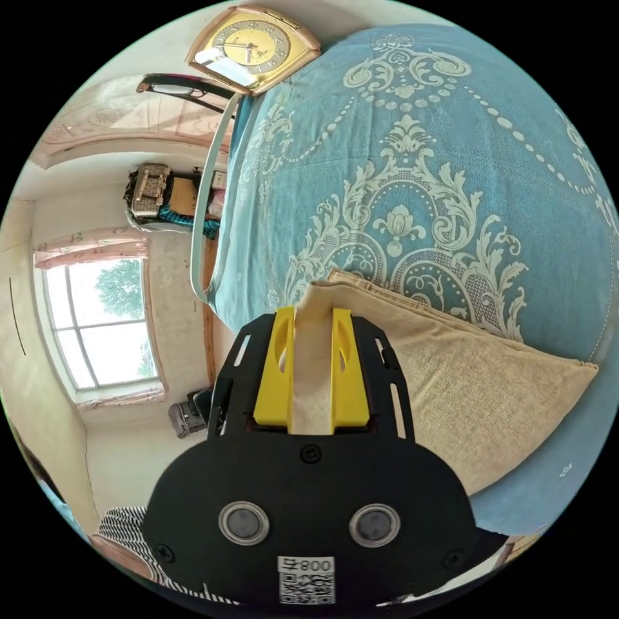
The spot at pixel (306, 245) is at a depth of 25 cm.
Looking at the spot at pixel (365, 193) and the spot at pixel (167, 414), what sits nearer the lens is the spot at pixel (365, 193).
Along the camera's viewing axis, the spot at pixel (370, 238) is 18 cm out.
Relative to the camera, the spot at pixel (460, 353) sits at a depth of 12 cm.
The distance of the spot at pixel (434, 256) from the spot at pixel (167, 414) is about 411 cm.
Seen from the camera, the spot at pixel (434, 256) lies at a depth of 14 cm.
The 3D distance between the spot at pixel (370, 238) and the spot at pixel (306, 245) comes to 10 cm.
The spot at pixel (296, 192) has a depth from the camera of 26 cm.
